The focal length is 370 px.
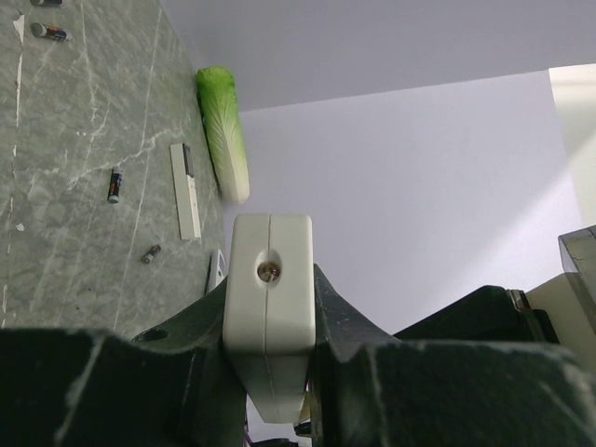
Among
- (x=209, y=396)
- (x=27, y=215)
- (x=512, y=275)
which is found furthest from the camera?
(x=512, y=275)

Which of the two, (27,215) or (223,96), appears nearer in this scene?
(27,215)

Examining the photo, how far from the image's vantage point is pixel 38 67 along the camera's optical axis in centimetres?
30.1

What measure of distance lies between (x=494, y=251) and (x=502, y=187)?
164 mm

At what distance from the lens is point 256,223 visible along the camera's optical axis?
3.48 inches

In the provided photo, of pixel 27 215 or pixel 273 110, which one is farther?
pixel 273 110

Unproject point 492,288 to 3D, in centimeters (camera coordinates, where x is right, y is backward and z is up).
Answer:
(9.2, -17.0, -2.9)

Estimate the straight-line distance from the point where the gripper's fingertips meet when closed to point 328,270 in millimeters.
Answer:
723

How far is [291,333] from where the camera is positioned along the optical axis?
74 mm

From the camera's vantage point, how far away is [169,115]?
0.59 meters

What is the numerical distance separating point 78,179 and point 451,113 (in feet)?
2.92

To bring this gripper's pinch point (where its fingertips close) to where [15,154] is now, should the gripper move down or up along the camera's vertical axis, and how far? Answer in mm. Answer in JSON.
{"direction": "up", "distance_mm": 70}

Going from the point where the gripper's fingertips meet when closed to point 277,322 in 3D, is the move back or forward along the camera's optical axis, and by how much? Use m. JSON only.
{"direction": "back", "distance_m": 0.075}

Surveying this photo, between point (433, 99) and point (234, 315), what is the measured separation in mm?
1011

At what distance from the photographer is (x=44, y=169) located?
291 mm

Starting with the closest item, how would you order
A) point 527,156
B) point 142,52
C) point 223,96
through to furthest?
1. point 142,52
2. point 223,96
3. point 527,156

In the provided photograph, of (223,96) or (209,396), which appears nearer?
(209,396)

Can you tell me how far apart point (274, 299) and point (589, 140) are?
3.919 feet

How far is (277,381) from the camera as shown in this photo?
0.10m

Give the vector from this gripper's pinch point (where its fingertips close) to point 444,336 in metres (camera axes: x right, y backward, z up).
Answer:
(0.079, -0.031, -0.037)

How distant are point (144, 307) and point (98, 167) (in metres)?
0.17

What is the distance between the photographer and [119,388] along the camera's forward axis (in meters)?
0.04

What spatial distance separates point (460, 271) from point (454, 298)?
2.58 inches

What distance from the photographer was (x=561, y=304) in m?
0.16

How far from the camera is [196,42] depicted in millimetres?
739

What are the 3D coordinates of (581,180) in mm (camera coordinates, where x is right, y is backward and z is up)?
(735, -930, 118)

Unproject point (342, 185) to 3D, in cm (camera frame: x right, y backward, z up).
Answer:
(11.3, -91.1, 10.0)
